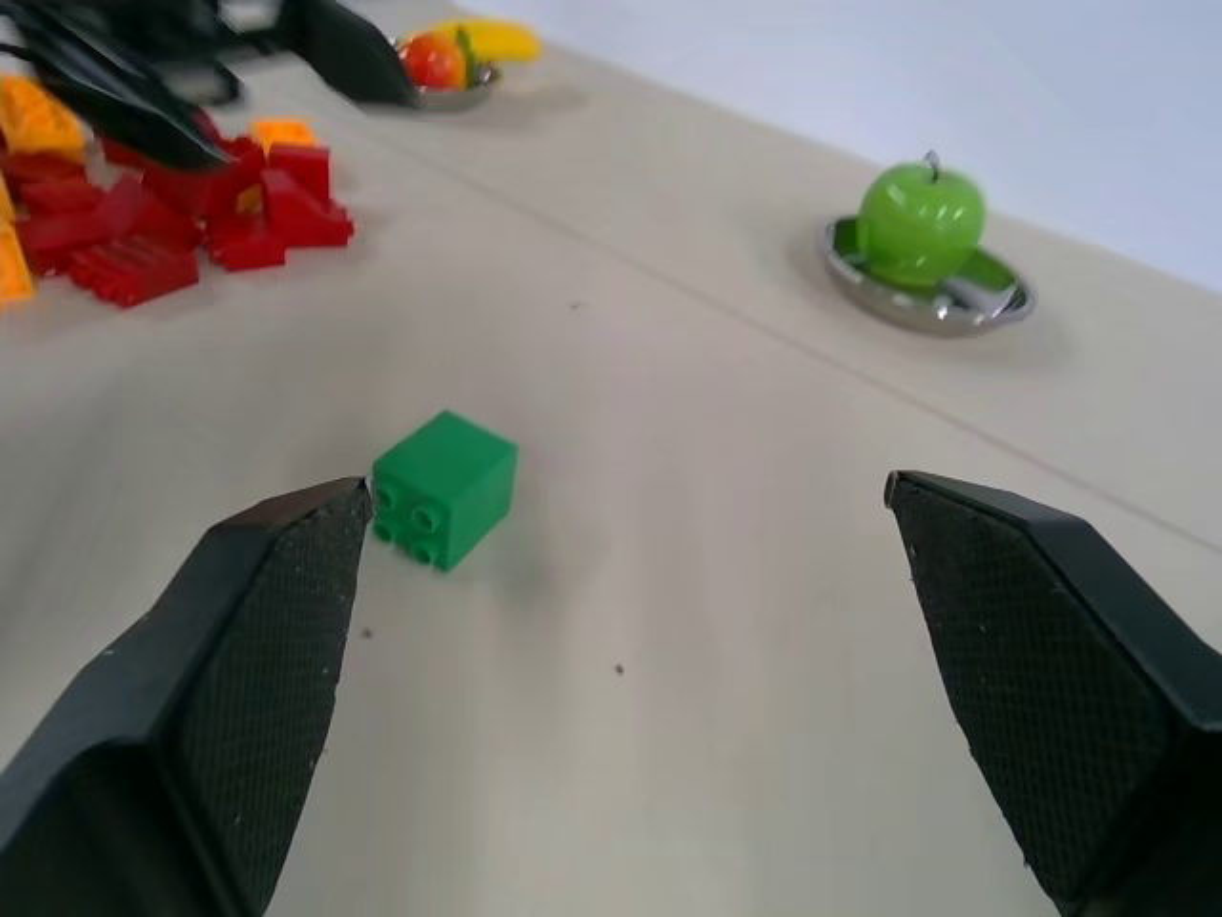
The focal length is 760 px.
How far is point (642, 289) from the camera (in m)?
0.424
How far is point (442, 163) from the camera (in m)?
0.523
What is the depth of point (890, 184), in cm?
46.7
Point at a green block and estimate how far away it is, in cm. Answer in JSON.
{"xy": [443, 490], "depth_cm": 23.0}
